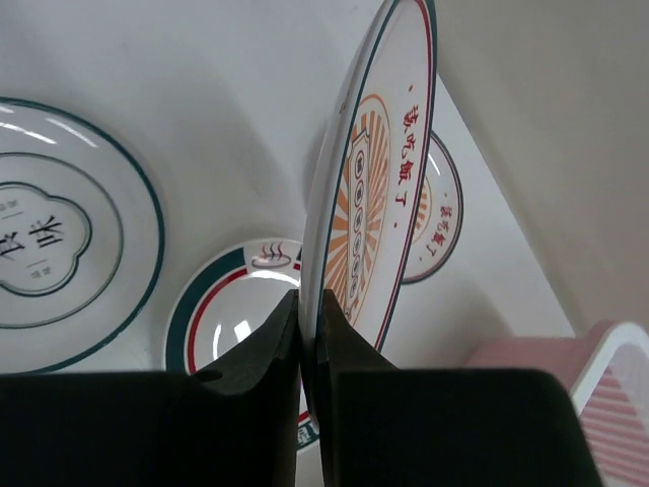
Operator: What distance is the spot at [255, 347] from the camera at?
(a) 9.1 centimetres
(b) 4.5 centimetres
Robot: a
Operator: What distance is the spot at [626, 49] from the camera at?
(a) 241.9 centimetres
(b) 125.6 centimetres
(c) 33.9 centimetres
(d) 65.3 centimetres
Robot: c
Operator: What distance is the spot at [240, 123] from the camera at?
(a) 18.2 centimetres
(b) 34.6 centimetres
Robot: b
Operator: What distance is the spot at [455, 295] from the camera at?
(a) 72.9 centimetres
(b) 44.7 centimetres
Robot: b
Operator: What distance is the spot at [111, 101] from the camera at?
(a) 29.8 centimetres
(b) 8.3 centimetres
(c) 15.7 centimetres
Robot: a
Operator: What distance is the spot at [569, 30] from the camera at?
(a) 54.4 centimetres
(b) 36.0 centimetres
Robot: b
